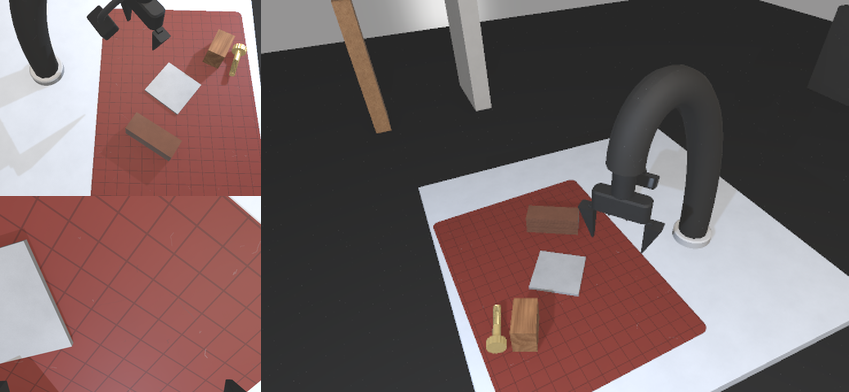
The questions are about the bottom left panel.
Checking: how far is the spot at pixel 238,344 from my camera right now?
25.4 centimetres

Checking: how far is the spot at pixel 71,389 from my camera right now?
28.2 centimetres

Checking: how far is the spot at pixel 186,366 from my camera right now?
26.6 centimetres

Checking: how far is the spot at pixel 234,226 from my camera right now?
20.8 centimetres

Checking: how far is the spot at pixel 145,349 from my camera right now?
25.8 centimetres

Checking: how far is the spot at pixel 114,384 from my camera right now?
27.8 centimetres

